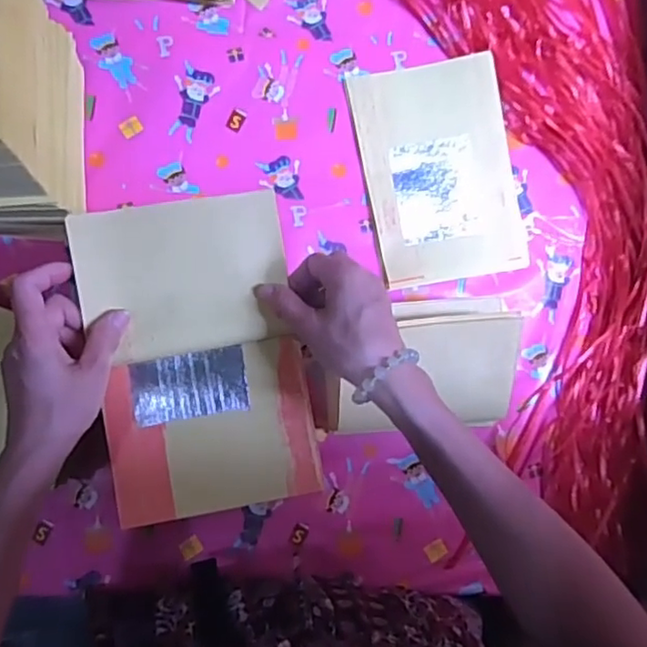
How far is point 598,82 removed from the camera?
66.9cm

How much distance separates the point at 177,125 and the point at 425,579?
20.93 inches

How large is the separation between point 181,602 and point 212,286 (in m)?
0.259

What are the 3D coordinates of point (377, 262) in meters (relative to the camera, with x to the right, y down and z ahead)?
(0.055, -0.064, 0.646)

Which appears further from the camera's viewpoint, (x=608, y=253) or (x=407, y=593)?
(x=608, y=253)

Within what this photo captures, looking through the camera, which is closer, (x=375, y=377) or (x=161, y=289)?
(x=375, y=377)

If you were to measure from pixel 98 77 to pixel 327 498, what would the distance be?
0.483m

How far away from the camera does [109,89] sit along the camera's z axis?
613 millimetres

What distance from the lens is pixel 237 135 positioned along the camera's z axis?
636mm

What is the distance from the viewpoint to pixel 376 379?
1.315 ft

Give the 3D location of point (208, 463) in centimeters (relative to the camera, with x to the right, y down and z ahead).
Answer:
(-8.8, 10.7, 47.2)

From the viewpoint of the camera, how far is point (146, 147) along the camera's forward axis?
62.0 cm

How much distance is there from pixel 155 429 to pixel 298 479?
0.116 m

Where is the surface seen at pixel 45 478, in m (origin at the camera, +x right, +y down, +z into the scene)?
(-0.180, 0.100, 0.391)

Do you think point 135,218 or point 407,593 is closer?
point 135,218

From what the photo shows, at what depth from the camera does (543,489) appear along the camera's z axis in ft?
2.166

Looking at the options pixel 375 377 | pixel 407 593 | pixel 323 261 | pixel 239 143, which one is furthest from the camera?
pixel 239 143

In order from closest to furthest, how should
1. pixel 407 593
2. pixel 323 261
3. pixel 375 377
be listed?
pixel 375 377 < pixel 323 261 < pixel 407 593

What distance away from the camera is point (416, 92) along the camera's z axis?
66.8 cm

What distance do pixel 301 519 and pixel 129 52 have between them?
50.5cm

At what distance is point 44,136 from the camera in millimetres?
482

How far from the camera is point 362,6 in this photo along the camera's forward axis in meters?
0.663
